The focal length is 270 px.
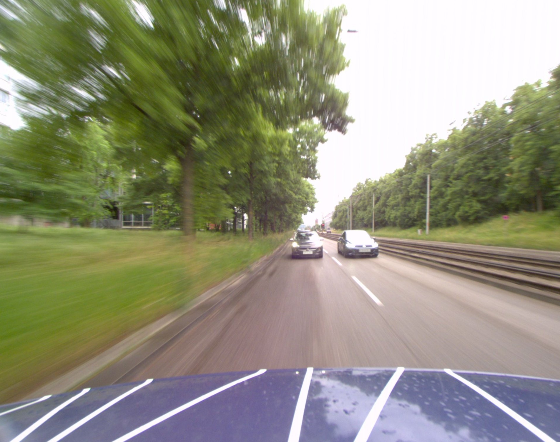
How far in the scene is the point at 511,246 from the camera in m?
21.8

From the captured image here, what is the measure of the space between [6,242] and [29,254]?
2.81 meters

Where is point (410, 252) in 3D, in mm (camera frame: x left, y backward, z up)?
(-8835, -16975, -2113)

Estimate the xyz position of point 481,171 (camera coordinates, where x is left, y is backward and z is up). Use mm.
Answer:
(-25526, -31333, 6213)

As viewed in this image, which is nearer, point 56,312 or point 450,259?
point 56,312

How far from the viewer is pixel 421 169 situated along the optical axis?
1797 inches

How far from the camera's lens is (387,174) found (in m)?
76.0

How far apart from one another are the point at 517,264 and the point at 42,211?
21.7 meters

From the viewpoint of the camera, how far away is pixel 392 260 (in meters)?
12.4

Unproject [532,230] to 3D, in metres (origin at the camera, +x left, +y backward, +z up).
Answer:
(-23.21, -21.97, -0.85)

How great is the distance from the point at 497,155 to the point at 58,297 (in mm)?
43730

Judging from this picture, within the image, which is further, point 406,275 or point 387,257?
point 387,257

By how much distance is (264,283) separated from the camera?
8.52m

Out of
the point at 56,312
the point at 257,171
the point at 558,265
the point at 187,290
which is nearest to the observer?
the point at 56,312

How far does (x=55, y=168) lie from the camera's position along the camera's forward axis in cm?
839

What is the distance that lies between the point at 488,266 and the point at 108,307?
44.2ft

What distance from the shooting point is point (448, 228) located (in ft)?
119

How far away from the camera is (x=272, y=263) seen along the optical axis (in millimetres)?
13309

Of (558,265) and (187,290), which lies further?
(558,265)

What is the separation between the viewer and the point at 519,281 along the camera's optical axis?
25.3 feet

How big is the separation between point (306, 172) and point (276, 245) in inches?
223

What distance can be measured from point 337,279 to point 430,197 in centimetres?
4399

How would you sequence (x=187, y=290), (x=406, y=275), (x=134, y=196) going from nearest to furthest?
(x=187, y=290) → (x=406, y=275) → (x=134, y=196)
